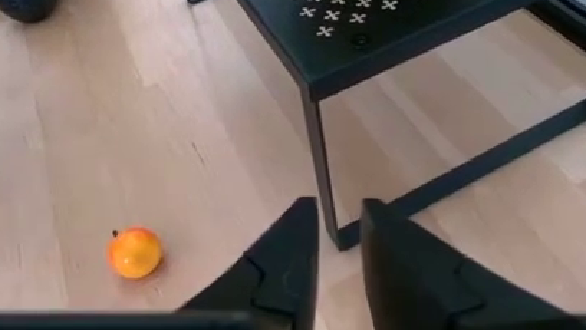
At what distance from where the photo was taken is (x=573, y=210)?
296 mm

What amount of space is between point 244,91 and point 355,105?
0.095 meters

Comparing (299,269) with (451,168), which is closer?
(299,269)

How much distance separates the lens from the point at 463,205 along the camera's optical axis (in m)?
0.308

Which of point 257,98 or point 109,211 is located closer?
point 109,211

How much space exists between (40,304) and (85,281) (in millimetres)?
30

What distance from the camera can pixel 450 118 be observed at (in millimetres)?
351

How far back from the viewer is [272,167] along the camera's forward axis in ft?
1.134

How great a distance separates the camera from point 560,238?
287 mm

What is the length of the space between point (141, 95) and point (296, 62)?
0.853ft

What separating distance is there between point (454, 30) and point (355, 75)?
4.9cm

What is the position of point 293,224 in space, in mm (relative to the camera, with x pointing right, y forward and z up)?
(0, 89, -11)

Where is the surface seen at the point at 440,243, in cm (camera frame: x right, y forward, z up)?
(2.5, 8.1, -1.3)

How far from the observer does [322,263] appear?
0.298 m

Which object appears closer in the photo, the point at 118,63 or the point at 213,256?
the point at 213,256

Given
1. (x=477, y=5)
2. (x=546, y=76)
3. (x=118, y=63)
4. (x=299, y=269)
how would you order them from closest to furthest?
(x=299, y=269)
(x=477, y=5)
(x=546, y=76)
(x=118, y=63)

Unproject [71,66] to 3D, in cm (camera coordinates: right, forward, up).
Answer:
(-21.1, 44.2, 9.4)

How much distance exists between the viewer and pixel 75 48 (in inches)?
17.99

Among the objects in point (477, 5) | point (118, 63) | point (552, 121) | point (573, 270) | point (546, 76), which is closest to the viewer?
point (477, 5)

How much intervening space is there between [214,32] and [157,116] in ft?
0.362

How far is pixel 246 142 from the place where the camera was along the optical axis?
362mm

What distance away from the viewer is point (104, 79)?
0.425 m

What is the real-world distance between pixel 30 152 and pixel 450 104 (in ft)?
1.118
